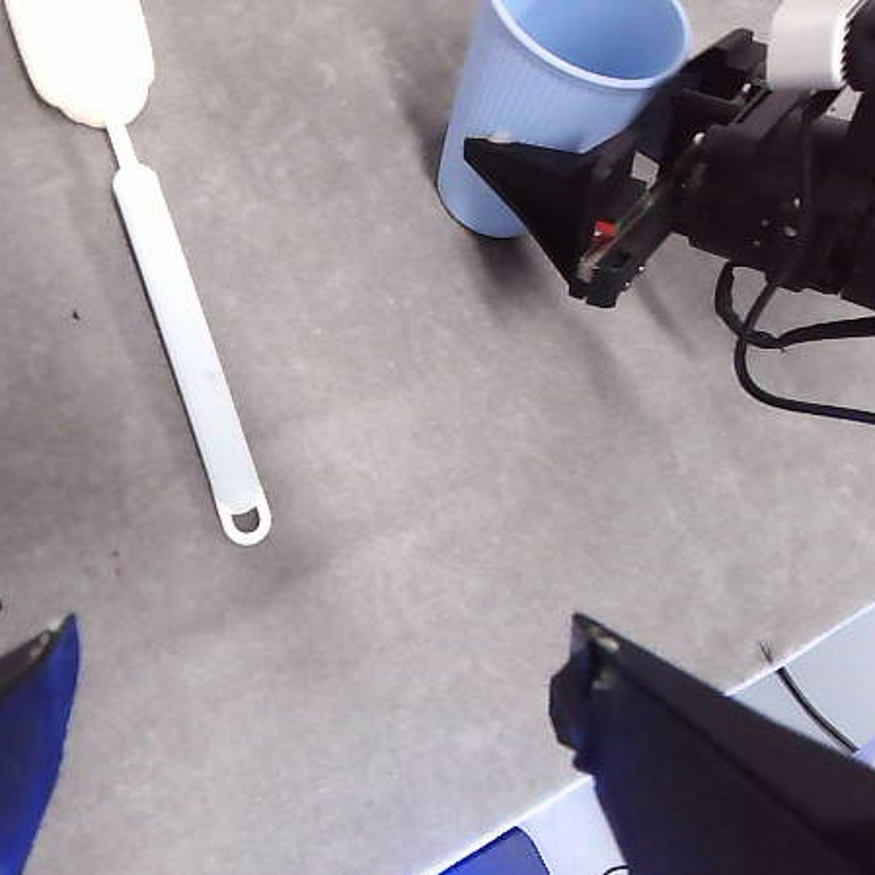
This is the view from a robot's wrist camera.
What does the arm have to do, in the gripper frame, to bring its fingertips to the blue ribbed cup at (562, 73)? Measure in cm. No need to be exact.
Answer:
9 to the right; 9 up; 25 forward
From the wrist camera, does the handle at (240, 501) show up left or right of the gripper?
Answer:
left
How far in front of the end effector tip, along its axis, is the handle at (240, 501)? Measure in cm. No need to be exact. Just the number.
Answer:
22
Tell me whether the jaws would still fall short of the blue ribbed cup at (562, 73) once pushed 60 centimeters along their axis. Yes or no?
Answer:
No
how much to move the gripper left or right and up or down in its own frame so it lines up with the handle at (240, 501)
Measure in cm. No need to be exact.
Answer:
3 to the left; 6 down
